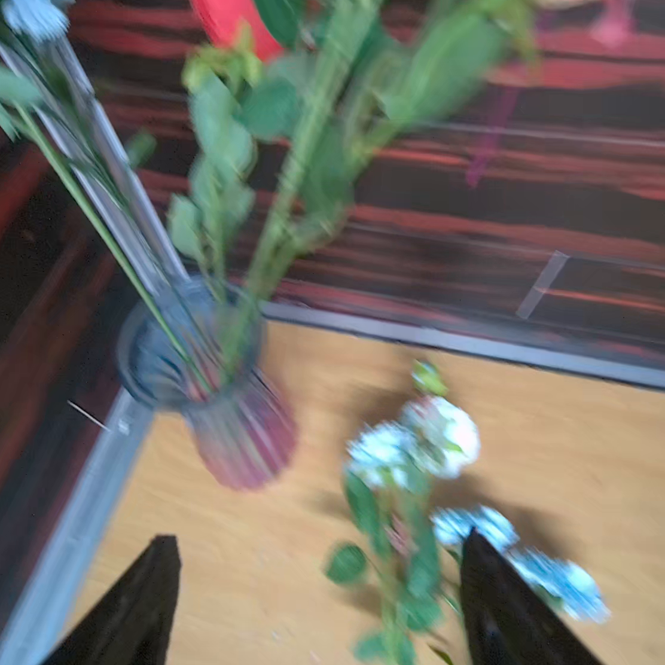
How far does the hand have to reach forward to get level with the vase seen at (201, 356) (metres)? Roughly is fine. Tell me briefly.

0.19m more.

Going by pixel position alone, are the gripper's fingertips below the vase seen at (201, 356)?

Yes.

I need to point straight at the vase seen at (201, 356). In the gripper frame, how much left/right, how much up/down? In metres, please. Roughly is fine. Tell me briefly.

Go 0.08m left and 0.06m down.

